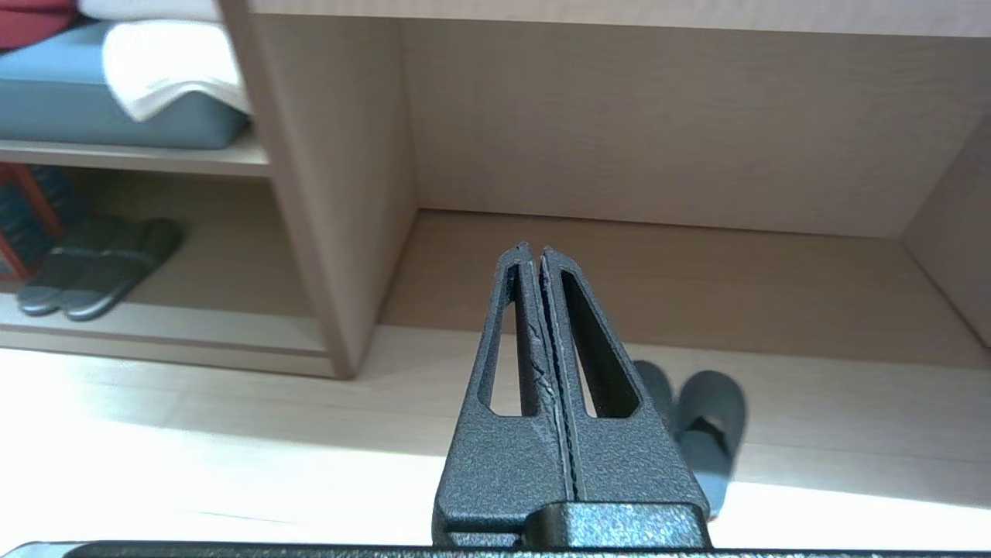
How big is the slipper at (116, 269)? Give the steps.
Physical size ≈ 26.4 cm
Endpoints: (65, 315), (171, 221)
Size in the image = √((171 - 65)² + (315 - 221)²) = 142 px
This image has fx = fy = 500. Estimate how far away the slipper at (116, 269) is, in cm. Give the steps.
Depth = focal length × physical size / size in the image = 500 × 26.4 / 142 = 93.0 cm
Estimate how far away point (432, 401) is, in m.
0.855
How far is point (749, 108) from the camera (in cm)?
100.7
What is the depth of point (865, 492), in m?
0.736
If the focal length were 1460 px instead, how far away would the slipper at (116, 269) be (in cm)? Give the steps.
Depth = focal length × physical size / size in the image = 1460 × 26.4 / 142 = 271.4 cm
